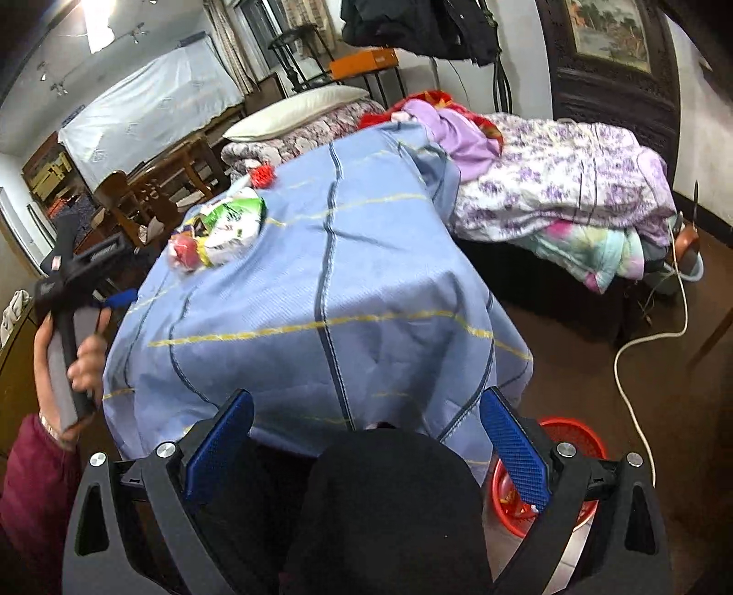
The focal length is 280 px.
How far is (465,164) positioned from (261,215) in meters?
0.501

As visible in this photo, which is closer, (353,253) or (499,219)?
(353,253)

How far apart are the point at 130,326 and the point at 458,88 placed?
167.1cm

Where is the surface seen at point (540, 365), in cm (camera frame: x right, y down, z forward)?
(43.1, 13.3, 60.3)

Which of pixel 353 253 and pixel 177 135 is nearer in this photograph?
pixel 353 253

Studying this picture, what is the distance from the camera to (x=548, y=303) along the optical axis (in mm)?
696

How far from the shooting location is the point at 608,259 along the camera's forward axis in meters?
0.401

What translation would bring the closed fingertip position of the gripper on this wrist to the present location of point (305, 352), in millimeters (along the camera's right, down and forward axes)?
(-55, -2, 105)

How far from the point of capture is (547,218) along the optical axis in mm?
468

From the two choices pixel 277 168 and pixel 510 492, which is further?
pixel 277 168

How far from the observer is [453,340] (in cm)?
23.3

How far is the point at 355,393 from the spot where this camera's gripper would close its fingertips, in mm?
168

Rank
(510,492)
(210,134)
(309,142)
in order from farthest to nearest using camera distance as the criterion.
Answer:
(210,134)
(309,142)
(510,492)

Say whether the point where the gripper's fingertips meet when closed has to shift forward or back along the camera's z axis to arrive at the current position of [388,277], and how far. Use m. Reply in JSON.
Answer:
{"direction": "forward", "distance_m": 0.084}

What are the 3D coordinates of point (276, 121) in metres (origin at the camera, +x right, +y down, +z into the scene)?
(-0.401, -0.830, 0.972)

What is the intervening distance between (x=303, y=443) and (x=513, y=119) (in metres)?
1.180

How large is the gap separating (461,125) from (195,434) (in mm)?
813

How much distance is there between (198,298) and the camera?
258 millimetres

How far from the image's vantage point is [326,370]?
0.828ft

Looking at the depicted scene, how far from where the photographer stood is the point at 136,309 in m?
0.345

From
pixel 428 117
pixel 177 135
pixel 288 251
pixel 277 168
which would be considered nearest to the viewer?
pixel 288 251

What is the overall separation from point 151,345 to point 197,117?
10.780ft

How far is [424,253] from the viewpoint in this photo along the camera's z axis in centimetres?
21.6

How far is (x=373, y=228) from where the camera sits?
0.835ft

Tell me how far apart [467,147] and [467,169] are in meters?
0.067

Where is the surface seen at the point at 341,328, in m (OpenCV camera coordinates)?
(-0.021, 0.013, 0.223)

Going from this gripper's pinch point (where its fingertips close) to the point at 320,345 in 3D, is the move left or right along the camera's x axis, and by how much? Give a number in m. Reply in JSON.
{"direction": "left", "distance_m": 0.041}
